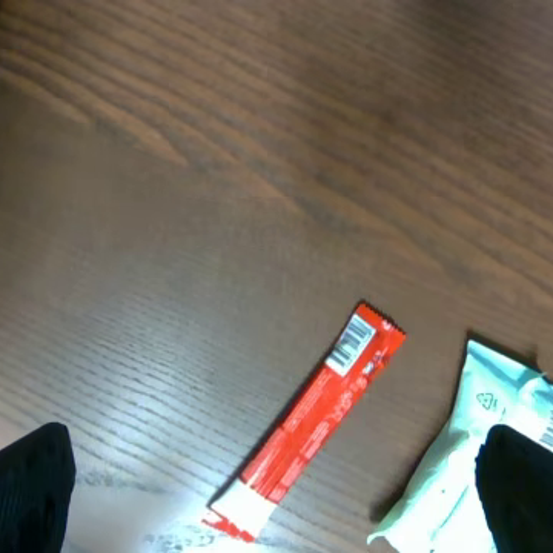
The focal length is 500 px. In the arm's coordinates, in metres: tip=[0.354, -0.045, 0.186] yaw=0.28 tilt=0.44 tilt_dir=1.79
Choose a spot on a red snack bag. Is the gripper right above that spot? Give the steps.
Red snack bag: at (370, 338)
Spot straight below the gripper: (260, 328)
Error right in the picture ≈ 0.063 m
Error up in the picture ≈ -0.005 m
Picture right, in the arm's axes = (cos(yaw), sin(yaw)) = (cos(0.28), sin(0.28)) = (0.961, 0.276)
Picture up, in the arm's axes = (-sin(yaw), cos(yaw)) = (-0.276, 0.961)
Move = error right × picture right + error up × picture up = 0.063 × (0.961, 0.276) + (-0.005) × (-0.276, 0.961) = (0.062, 0.013) m
Target = tip + move = (0.354, -0.045) + (0.062, 0.013) = (0.416, -0.032) m
Length of the move = √(0.062² + 0.013²) = 0.063 m
Lined up (within 0.02 m)? 0.063 ≥ 0.02, so no
